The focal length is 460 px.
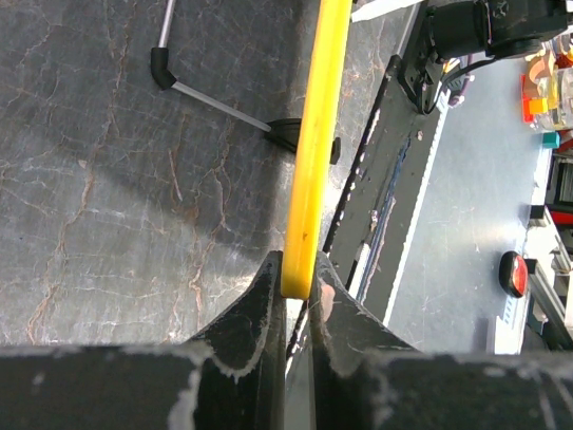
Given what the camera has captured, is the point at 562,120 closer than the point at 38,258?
No

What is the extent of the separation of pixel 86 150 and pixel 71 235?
4.7 centimetres

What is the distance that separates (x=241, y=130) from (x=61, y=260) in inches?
5.98

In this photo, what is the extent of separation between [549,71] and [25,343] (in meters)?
0.951

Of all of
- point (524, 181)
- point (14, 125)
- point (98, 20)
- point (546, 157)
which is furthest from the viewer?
point (546, 157)

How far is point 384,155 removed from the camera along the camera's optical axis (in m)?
0.478

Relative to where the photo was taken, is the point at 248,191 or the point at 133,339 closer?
the point at 133,339

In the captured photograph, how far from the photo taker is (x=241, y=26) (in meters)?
0.336

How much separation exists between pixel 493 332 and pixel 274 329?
722 millimetres

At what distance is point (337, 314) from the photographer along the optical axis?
92mm

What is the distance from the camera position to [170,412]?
32 mm

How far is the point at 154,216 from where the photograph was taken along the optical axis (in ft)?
0.945

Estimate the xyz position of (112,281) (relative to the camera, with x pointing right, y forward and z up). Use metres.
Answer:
(-0.101, 0.269, -0.039)

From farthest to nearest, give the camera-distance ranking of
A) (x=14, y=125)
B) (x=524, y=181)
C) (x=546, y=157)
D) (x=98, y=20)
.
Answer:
(x=546, y=157) → (x=524, y=181) → (x=98, y=20) → (x=14, y=125)

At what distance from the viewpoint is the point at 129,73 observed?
0.899ft

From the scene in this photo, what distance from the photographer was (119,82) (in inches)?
10.63

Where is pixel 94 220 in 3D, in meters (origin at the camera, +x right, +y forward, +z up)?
(-0.108, 0.261, -0.003)

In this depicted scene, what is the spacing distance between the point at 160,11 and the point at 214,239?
0.502 ft

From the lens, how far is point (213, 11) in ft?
1.043

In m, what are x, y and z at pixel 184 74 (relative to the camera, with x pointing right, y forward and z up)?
(-0.068, 0.302, 0.093)

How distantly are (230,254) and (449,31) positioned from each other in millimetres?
374

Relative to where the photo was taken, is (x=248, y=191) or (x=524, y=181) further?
(x=524, y=181)

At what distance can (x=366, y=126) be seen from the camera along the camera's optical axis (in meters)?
0.457
